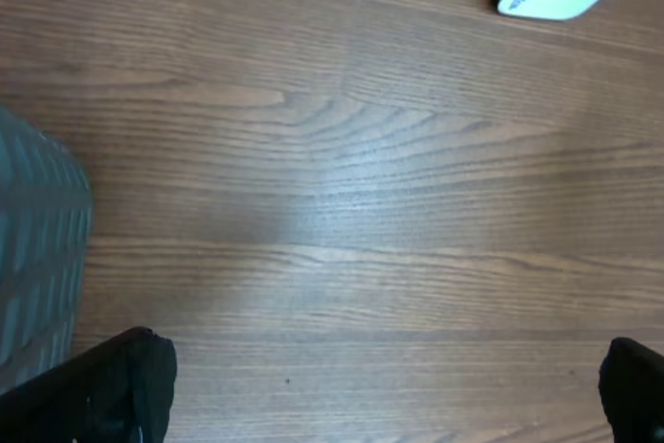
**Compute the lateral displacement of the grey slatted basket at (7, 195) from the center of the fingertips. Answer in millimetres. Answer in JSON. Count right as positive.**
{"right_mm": -142}

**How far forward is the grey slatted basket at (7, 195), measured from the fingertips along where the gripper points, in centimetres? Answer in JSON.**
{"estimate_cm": 8.5}

